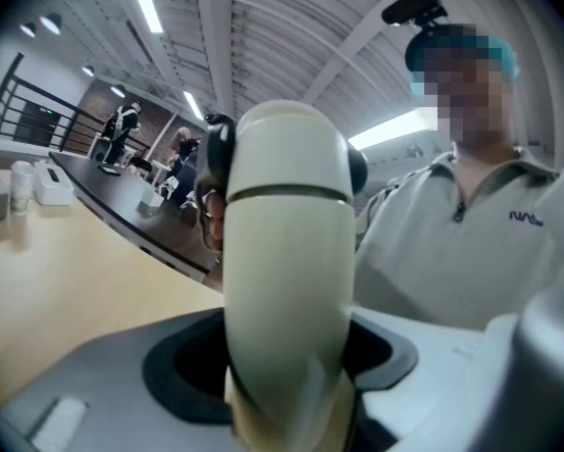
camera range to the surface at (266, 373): 6.1 centimeters
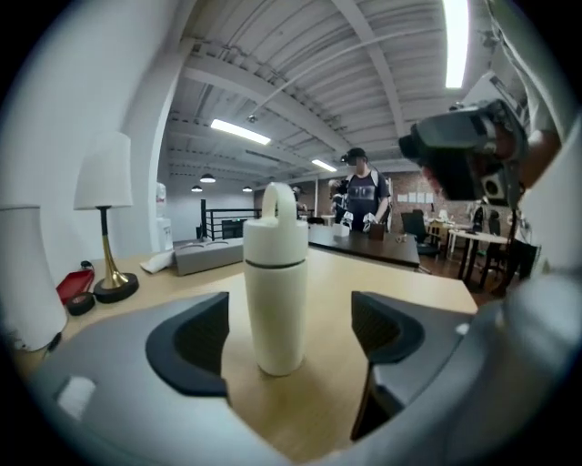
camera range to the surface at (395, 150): 301.9 centimeters
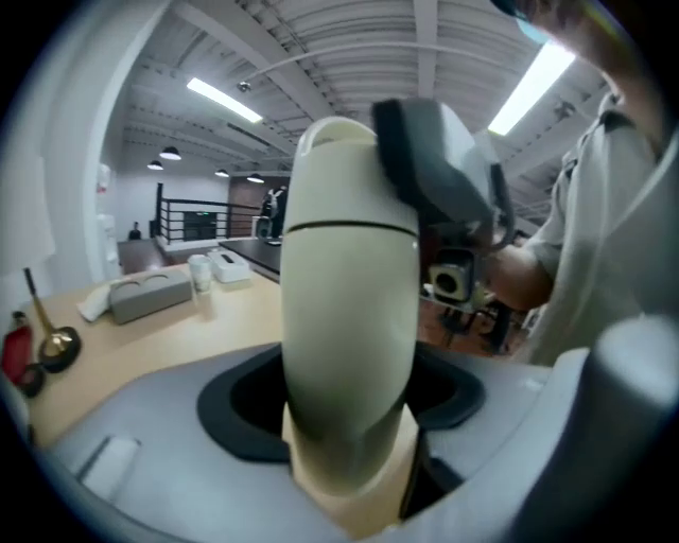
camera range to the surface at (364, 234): 6.6 centimeters
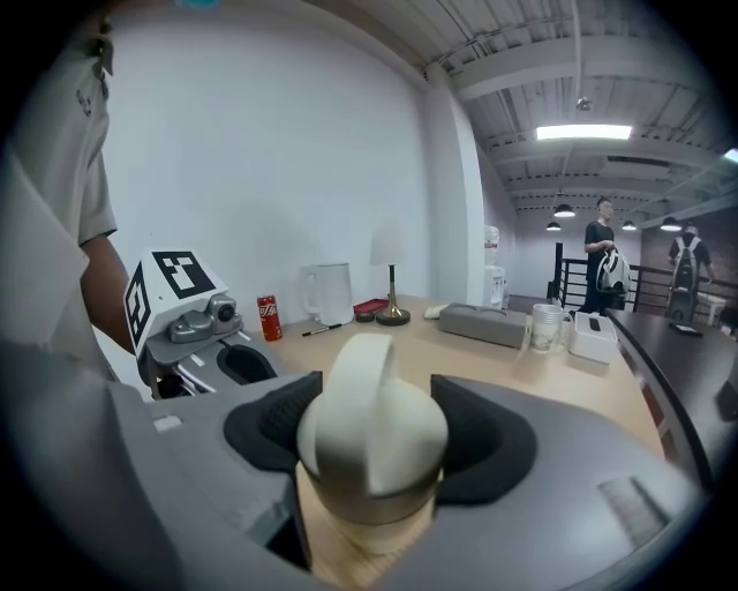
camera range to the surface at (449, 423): 6.8 centimeters
